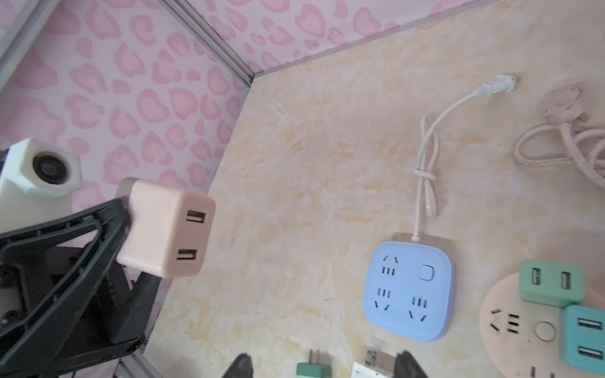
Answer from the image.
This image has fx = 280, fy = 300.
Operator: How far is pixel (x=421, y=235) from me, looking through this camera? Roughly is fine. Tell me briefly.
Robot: 35 centimetres from the camera.
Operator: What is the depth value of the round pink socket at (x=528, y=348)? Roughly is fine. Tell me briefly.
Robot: 22 centimetres, roughly.
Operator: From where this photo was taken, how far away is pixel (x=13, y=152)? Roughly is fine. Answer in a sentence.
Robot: I'd say 19 centimetres.
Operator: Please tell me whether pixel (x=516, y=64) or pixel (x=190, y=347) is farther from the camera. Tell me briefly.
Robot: Pixel (x=190, y=347), I'd say.
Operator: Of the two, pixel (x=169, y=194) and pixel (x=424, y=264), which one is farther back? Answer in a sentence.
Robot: Pixel (x=424, y=264) is more distant.
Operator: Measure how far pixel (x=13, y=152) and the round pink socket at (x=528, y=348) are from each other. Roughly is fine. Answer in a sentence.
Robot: It comes to 41 centimetres.
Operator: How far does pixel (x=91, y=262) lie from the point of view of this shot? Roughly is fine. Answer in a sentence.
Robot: Its depth is about 14 centimetres.
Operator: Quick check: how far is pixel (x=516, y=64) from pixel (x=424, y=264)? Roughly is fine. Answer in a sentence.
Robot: My estimate is 29 centimetres.
